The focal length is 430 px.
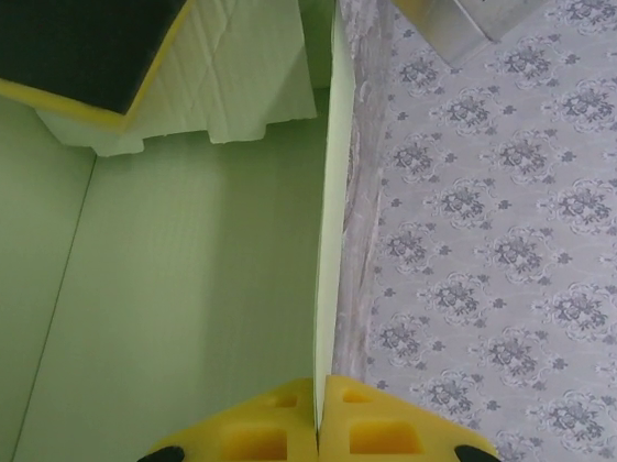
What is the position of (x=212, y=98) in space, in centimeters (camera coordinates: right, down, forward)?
(-2.8, -3.9, 12.8)

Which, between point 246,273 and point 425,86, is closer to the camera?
point 246,273

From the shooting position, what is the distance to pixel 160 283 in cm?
15.1

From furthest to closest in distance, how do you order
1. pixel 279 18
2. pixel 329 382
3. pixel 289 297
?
pixel 289 297 → pixel 279 18 → pixel 329 382

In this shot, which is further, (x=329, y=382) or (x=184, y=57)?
(x=184, y=57)

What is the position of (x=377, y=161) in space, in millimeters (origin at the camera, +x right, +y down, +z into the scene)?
(84, -84, 518)

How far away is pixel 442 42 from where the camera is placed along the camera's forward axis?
0.318 ft

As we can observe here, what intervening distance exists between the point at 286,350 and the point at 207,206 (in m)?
0.058

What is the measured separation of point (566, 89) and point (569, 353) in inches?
11.86

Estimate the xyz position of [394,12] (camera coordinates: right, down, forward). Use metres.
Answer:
(0.114, -0.289, 0.568)

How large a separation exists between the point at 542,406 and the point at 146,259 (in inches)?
18.91

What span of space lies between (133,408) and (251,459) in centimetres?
8.8

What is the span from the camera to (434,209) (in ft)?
1.761

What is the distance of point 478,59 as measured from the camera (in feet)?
1.765

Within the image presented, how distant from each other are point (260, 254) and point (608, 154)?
48.6cm

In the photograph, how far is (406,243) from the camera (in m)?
0.545

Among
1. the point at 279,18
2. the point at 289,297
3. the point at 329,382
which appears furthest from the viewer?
the point at 289,297

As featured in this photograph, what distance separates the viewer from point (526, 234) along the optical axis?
0.493 m

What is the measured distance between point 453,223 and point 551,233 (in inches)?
4.24

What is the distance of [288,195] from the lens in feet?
0.485

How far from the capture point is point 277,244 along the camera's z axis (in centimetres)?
14.5

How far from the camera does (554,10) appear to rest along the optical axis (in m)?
0.510

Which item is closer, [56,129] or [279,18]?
[279,18]
